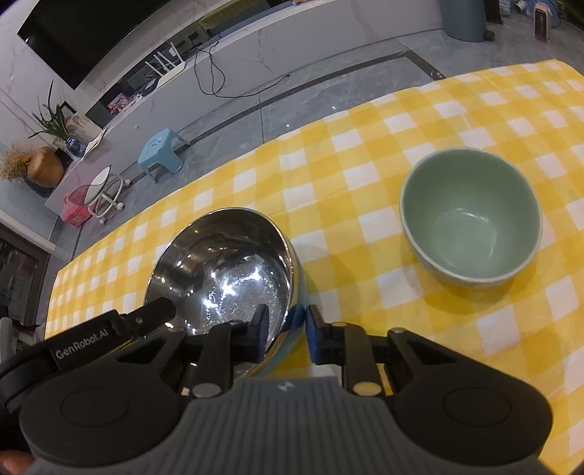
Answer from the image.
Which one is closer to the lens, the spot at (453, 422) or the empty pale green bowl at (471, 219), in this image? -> the spot at (453, 422)
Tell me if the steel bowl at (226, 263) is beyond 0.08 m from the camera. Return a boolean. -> true
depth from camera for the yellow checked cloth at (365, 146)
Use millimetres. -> 259 mm
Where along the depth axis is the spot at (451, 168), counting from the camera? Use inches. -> 6.3 in
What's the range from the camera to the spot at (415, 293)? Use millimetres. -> 180 mm
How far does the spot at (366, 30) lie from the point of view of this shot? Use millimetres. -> 1013 mm
